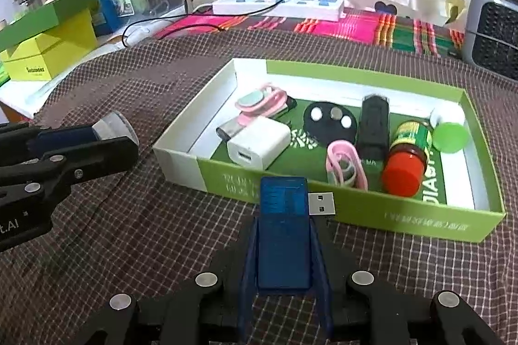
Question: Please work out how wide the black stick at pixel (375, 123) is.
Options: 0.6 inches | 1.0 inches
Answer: 1.0 inches

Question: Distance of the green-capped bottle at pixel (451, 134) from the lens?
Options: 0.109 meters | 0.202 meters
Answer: 0.202 meters

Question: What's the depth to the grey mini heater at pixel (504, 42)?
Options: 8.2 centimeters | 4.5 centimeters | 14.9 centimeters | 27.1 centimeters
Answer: 27.1 centimeters

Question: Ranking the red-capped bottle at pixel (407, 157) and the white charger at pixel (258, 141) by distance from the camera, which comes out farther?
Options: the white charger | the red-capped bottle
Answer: the white charger

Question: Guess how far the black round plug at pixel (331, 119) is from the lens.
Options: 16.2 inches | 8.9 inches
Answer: 8.9 inches

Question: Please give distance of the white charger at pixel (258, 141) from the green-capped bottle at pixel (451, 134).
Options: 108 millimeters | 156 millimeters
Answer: 156 millimeters

